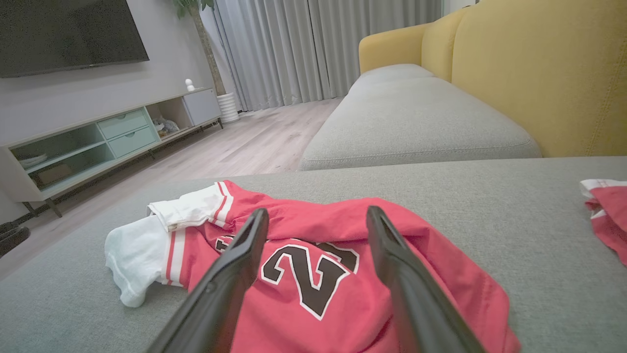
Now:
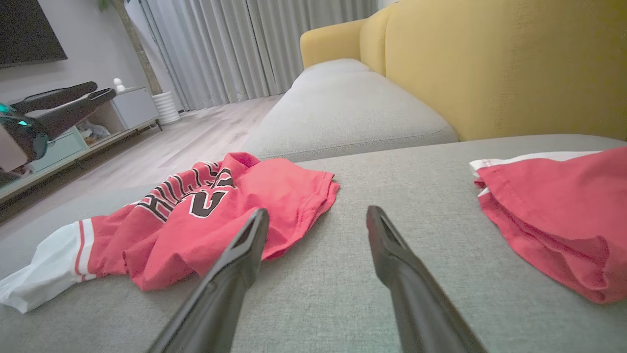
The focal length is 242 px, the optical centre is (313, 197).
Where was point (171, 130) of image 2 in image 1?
[230, 128]
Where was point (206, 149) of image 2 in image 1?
[262, 148]
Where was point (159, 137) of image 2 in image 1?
[220, 134]
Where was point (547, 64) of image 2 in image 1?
out of view
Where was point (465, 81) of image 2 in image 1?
[556, 91]
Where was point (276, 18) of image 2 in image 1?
[336, 24]
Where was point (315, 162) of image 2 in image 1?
[390, 168]
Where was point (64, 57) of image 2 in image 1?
[147, 58]
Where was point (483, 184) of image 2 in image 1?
[596, 206]
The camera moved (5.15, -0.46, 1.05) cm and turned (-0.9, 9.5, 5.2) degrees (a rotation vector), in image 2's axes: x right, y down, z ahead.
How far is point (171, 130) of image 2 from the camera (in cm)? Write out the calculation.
Match in image 1: (230, 128)
Lens distortion: small
Without the rotation = (230, 128) rotated by (0.9, -9.5, -5.2) degrees = (175, 129)
Disparity in x = 175 - 171 = 4 px, too small to triangulate
Depth: about 268.5 cm
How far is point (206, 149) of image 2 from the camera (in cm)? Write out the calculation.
Match in image 1: (262, 148)
Lens distortion: small
Without the rotation = (262, 148) rotated by (0.9, -9.5, -5.2) degrees = (213, 148)
Disparity in x = 213 - 206 = 7 px, too small to triangulate
Depth: about 184.9 cm
